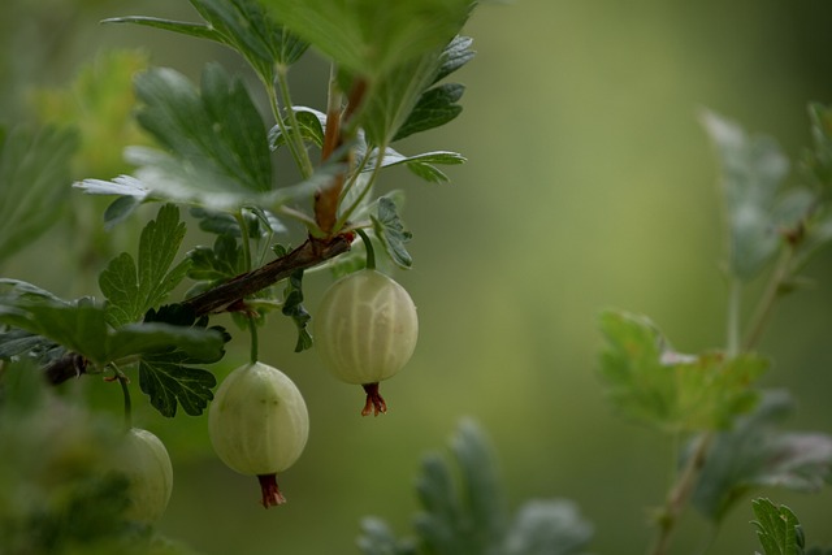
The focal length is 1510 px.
> will need to grip the plant stem at (229, 291), how wide is it
Give it in millimetres. Use a full sentence.
The estimated width of the plant stem at (229, 291) is 3 millimeters.
> the gooseberry at (367, 332) how wide
Give it in millimetres. Use a full sentence.
In reality, the gooseberry at (367, 332) is 16 millimeters wide.
> How far into the scene is the lobed leaf at (748, 193), counting from the camera (millimetres)? Use a full sentence.
The lobed leaf at (748, 193) has a depth from the camera of 382 millimeters.
> Compute the real length of the gooseberry at (367, 332). Give it in millimetres. Use a full sentence.
Taking its longest dimension, the gooseberry at (367, 332) measures about 23 millimeters.
